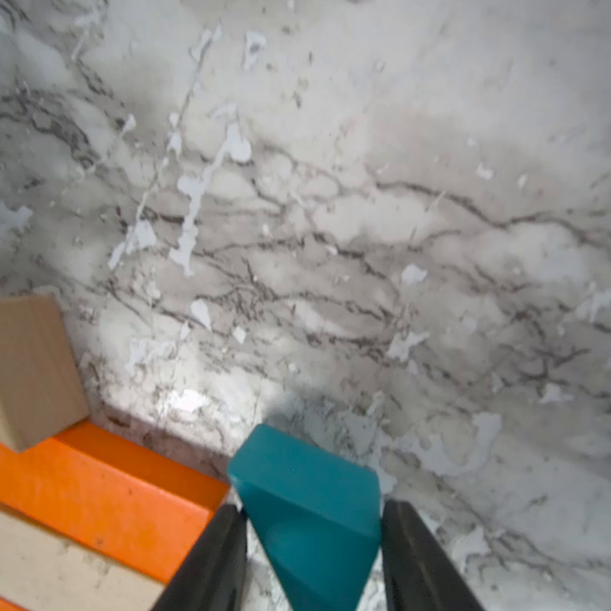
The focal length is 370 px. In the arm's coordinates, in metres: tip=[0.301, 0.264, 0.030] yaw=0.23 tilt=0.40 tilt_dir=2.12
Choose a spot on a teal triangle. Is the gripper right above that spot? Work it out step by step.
Teal triangle: pixel (311, 497)
Where the gripper would land: (307, 529)
Offset right in the picture ≈ 0.002 m
Offset up in the picture ≈ 0.011 m
Picture right, in the arm's axes = (cos(yaw), sin(yaw)) = (cos(0.23), sin(0.23)) = (0.974, 0.228)
Picture up, in the arm's axes = (-sin(yaw), cos(yaw)) = (-0.228, 0.974)
Move = offset right × picture right + offset up × picture up = 0.002 × (0.974, 0.228) + 0.011 × (-0.228, 0.974) = (-0.001, 0.011) m
Goal = tip + move = (0.301, 0.264) + (-0.001, 0.011) = (0.300, 0.275) m
Length of the move = √((-0.001)² + 0.011²) = 0.011 m
Lined up (within 0.02 m)? 0.011 < 0.02, so yes
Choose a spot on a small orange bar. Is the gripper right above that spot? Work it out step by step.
Small orange bar: pixel (88, 483)
Where the gripper would land: (307, 529)
Offset right in the picture ≈ -0.069 m
Offset up in the picture ≈ 0.001 m
Picture right, in the arm's axes = (cos(yaw), sin(yaw)) = (cos(0.23), sin(0.23)) = (0.974, 0.228)
Picture up, in the arm's axes = (-sin(yaw), cos(yaw)) = (-0.228, 0.974)
Move = offset right × picture right + offset up × picture up = -0.069 × (0.974, 0.228) + 0.001 × (-0.228, 0.974) = (-0.067, -0.015) m
Goal = tip + move = (0.301, 0.264) + (-0.067, -0.015) = (0.234, 0.249) m
Length of the move = √((-0.067)² + (-0.015)²) = 0.069 m
Lined up (within 0.02 m)? 0.069 ≥ 0.02, so no
